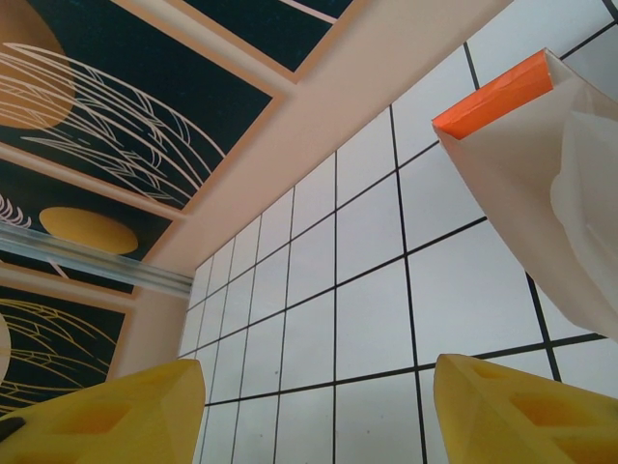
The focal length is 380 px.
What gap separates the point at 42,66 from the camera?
0.431 metres

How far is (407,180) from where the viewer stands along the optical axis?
0.378 m

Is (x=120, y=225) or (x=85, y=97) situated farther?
(x=120, y=225)

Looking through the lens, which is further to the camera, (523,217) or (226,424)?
(226,424)

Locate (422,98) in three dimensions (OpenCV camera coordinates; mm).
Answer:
(120, -146, 401)

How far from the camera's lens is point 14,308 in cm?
71.9

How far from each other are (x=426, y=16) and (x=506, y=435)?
0.395m

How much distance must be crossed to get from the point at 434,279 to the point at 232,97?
0.316 meters

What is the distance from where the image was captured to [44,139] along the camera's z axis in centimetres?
53.2

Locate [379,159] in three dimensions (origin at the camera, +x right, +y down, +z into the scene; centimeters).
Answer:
(7.9, -8.7, 42.9)

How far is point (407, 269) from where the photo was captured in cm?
34.0

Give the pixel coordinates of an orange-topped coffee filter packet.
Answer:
[541,164]

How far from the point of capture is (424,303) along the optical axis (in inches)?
12.24

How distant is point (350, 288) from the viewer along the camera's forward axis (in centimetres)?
39.6

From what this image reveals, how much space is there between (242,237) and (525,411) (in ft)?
2.116

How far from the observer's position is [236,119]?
486 mm

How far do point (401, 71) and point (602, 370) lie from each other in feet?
1.095

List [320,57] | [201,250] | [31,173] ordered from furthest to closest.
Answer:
[201,250] > [31,173] > [320,57]
